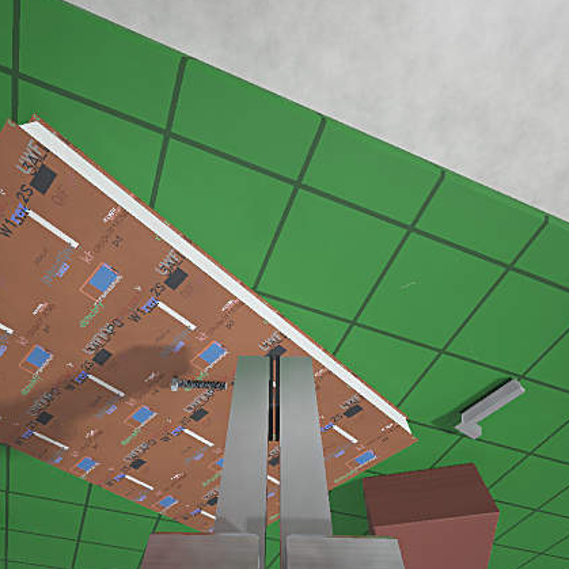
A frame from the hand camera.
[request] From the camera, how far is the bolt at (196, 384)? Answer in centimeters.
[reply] 17.0 cm
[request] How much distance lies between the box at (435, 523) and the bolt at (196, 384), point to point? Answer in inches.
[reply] 6.6 in
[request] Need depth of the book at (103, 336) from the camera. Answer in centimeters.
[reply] 16.0 cm
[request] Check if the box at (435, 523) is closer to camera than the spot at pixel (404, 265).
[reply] nope
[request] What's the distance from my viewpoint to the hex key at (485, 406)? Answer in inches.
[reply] 8.1 in
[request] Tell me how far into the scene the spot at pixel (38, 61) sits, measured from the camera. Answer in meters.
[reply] 0.125 m
